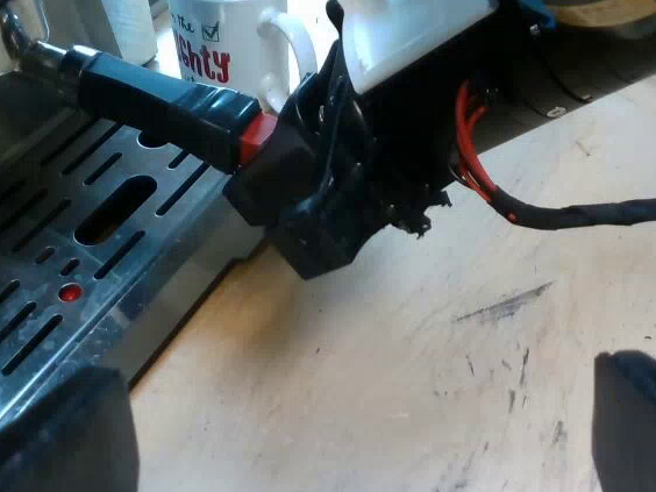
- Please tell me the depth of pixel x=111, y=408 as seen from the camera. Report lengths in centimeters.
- 10.9 centimeters
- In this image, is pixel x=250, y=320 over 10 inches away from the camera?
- yes
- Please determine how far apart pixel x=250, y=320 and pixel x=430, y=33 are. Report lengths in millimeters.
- 240 millimeters
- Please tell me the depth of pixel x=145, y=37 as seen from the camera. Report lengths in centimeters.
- 54.4 centimeters
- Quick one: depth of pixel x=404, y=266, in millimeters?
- 435 millimeters
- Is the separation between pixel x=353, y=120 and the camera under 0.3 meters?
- yes
